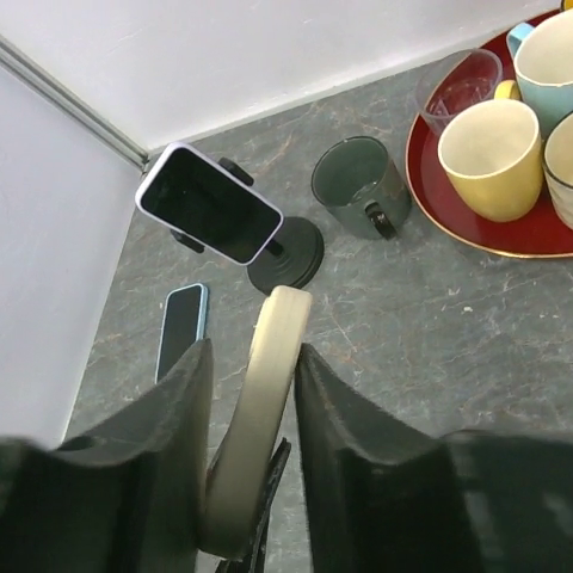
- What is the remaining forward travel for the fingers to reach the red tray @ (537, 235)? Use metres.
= 0.242
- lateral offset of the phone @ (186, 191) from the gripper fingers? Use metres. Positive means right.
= -0.065
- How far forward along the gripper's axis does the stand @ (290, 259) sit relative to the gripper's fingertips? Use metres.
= 0.330
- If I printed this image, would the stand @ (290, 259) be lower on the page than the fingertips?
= no
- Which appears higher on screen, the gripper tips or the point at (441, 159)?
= the point at (441, 159)
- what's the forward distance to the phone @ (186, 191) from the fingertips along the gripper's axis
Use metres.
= 0.271
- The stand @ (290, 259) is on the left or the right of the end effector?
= right
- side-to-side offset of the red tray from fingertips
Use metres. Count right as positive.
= 0.268
